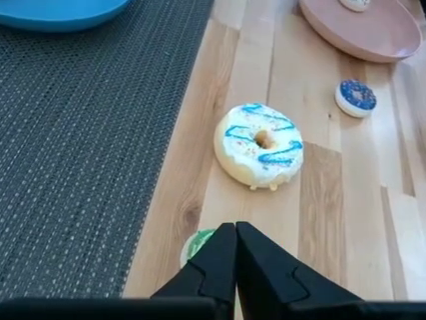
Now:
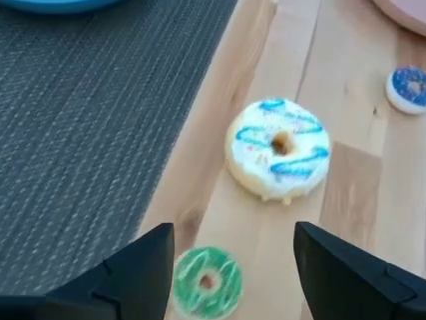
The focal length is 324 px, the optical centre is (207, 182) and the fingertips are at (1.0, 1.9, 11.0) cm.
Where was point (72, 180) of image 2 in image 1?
[76, 180]
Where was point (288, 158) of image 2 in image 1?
[271, 150]
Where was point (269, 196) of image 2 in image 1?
[258, 184]
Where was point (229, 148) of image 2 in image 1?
[220, 145]
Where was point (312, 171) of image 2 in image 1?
[292, 160]
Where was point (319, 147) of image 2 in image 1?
[295, 141]
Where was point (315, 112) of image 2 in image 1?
[286, 114]
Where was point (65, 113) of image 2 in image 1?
[63, 120]
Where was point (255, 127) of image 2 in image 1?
[241, 126]
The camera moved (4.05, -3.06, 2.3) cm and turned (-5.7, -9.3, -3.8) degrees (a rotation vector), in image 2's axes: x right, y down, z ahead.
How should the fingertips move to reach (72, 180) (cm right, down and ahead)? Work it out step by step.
In image 1: (76, 180)
Lens distortion: small
Without the rotation = (76, 180) rotated by (5.7, 9.3, 3.8) degrees = (135, 142)
Parallax in x = 135 - 72 = 63 px
Pixels from centre = 135 - 207 = -72 px
Depth = (focal length · move right - pixels from centre · move ahead) / parallax = (324 · 4.05 - (-72) · 2.3) / 63 = (1312.2 - (-165.6)) / 63 = 1477.8 / 63 = 23.5 cm
Right of the camera = (x - centre x) · depth / focal length = (72 - 207) · 23.5 / 324 = -9.8 cm
Down from the camera = (y - centre y) · depth / focal length = (180 - 182) · 23.5 / 324 = -0.1 cm
From the fingertips = (right, down, depth) - fingertips = (-9.8, -0.1, 23.5) - (1.0, 1.9, 11.0) = (-10.8, -2.0, 12.5) cm
Would closing now pinch that exact spot? no
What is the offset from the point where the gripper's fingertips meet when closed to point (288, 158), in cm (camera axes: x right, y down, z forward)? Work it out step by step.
In image 1: (271, 150)
Lens distortion: small
Without the rotation = (271, 150) rotated by (5.7, 9.3, 3.8) degrees = (333, 121)
Parallax in x = 333 - 288 = 45 px
Pixels from centre = 333 - 207 = 126 px
Depth = (focal length · move right - pixels from centre · move ahead) / parallax = (324 · 4.05 - 126 · 2.3) / 45 = (1312.2 - 289.8) / 45 = 1022.4 / 45 = 22.7 cm
Right of the camera = (x - centre x) · depth / focal length = (288 - 207) · 22.7 / 324 = 5.7 cm
Down from the camera = (y - centre y) · depth / focal length = (158 - 182) · 22.7 / 324 = -1.7 cm
From the fingertips = (right, down, depth) - fingertips = (5.7, -1.7, 22.7) - (1.0, 1.9, 11.0) = (4.7, -3.6, 11.7) cm
Would closing now pinch that exact spot? no
